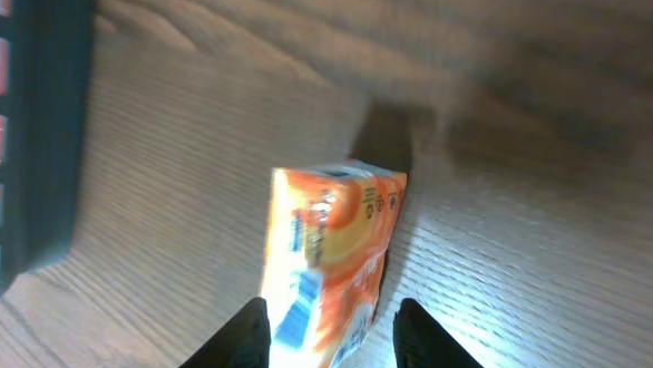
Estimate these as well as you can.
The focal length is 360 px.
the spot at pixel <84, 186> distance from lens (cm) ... 23.1
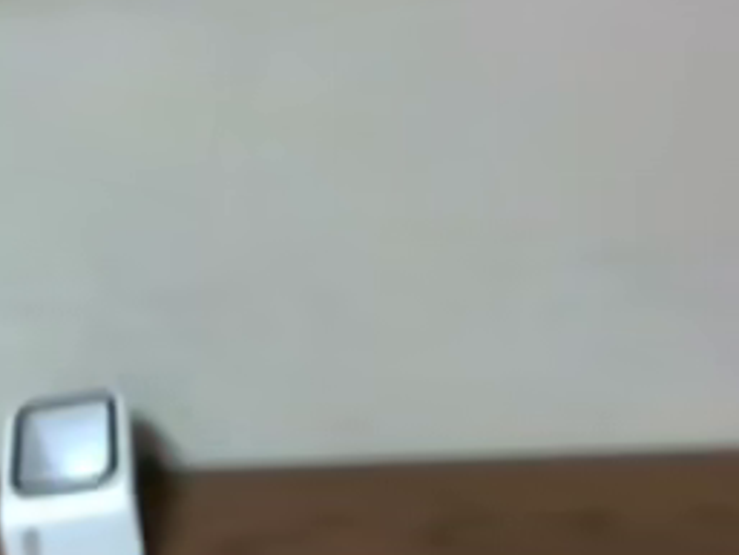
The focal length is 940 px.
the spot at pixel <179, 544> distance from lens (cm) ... 60.9
